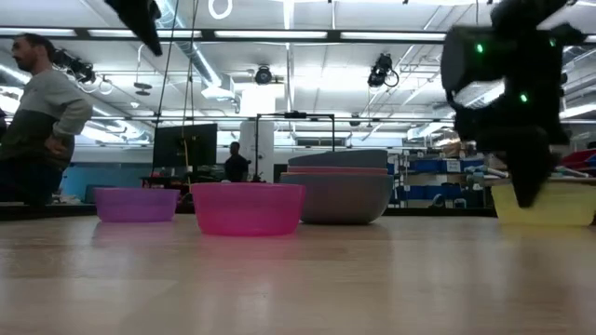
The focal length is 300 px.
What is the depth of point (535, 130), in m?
0.30
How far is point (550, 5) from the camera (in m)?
0.34
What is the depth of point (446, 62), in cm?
37.7
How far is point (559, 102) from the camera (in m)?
0.35
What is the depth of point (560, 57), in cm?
34.6
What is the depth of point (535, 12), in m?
0.34
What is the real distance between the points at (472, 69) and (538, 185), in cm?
16.2
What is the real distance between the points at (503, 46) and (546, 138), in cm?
11.4
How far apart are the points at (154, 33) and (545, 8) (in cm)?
49.0
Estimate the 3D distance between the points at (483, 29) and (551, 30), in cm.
7.1
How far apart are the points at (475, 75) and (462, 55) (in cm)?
3.1
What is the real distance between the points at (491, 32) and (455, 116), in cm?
10.5
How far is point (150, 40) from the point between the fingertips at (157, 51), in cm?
2.3
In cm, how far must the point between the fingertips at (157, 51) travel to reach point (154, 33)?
3.0
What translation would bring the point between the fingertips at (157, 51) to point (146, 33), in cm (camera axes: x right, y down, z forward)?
-0.3, -1.4, -2.7
